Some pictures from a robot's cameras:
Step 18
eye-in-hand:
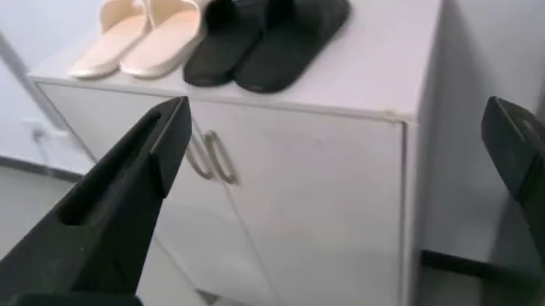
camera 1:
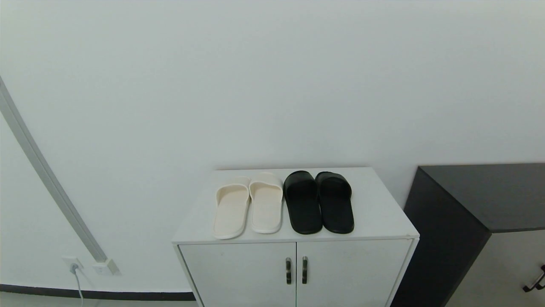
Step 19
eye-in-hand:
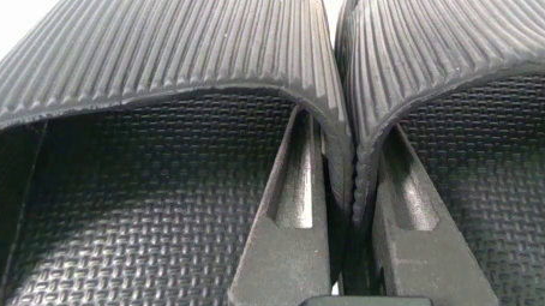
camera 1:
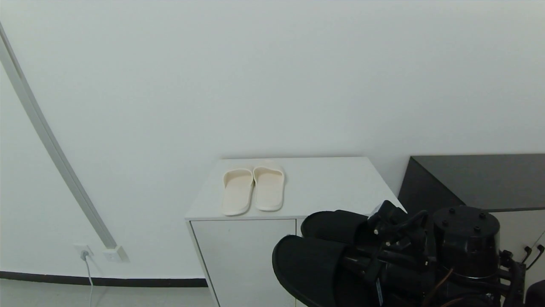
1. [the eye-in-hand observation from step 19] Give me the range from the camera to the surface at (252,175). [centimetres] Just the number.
11.0
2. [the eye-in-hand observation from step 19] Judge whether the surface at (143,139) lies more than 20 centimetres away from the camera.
No
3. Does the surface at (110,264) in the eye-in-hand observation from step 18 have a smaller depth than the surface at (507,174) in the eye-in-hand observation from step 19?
Yes
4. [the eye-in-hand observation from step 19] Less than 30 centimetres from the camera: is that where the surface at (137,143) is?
Yes
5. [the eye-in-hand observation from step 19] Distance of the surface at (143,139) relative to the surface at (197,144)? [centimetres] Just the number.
1.5
